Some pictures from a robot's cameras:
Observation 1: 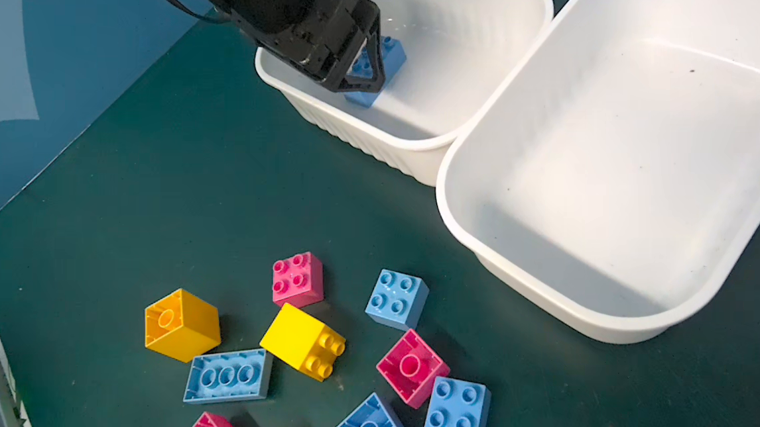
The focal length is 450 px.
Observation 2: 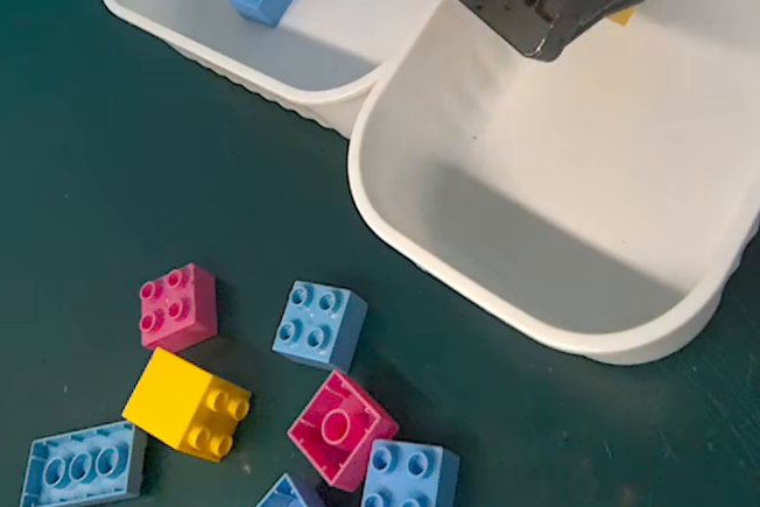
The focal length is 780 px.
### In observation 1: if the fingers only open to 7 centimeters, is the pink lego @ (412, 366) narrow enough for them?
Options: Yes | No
Yes

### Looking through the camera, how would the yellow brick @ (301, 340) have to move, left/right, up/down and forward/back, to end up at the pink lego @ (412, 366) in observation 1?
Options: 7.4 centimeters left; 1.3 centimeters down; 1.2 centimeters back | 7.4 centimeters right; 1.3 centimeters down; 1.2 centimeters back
7.4 centimeters right; 1.3 centimeters down; 1.2 centimeters back

